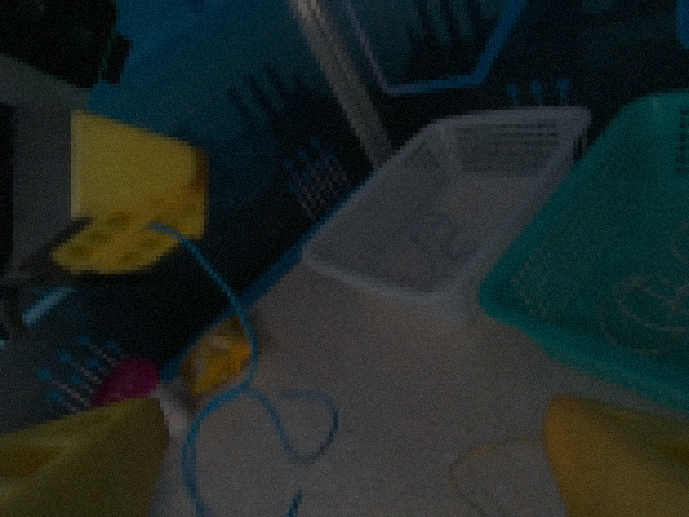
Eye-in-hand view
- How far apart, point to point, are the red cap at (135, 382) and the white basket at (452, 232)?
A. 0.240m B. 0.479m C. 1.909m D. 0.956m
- B.
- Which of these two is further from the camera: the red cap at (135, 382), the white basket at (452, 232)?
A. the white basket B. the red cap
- A.
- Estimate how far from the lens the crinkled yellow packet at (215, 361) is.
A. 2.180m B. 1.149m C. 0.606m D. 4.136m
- C.
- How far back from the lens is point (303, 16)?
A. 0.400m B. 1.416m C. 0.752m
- C.
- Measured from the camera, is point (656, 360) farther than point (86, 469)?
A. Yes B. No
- A.
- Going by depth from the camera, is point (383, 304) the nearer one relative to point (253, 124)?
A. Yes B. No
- A.
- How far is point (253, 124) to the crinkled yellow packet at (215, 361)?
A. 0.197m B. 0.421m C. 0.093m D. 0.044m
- B.
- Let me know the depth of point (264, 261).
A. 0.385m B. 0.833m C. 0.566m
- B.
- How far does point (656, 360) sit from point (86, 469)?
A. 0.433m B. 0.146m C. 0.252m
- A.
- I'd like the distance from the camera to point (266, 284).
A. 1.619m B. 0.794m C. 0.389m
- B.
